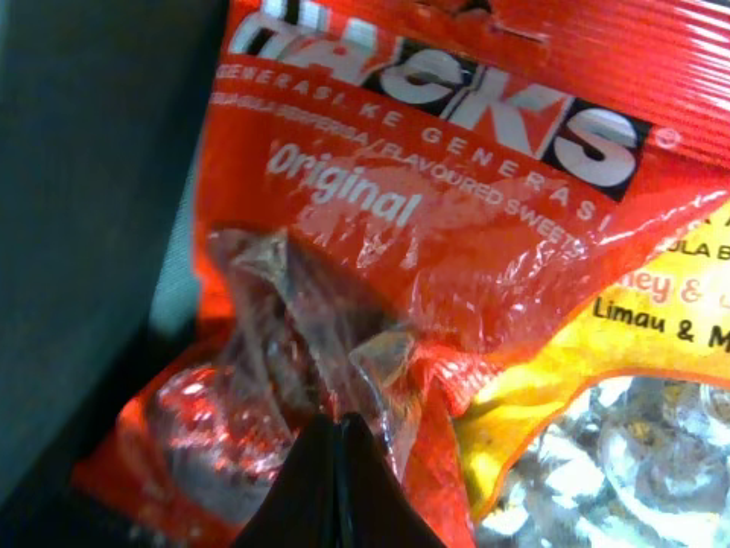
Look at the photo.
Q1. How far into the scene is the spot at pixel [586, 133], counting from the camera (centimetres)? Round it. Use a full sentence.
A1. Looking through the camera, the spot at pixel [586, 133] is about 11 centimetres away.

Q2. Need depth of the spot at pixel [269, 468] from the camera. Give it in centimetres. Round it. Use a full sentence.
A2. The estimated depth of the spot at pixel [269, 468] from the camera is 11 centimetres.

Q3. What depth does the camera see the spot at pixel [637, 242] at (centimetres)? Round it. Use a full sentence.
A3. Seen from the camera, the spot at pixel [637, 242] lies at a depth of 10 centimetres.

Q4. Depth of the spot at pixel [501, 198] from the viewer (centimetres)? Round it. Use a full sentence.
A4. In camera coordinates, the spot at pixel [501, 198] has a depth of 10 centimetres.

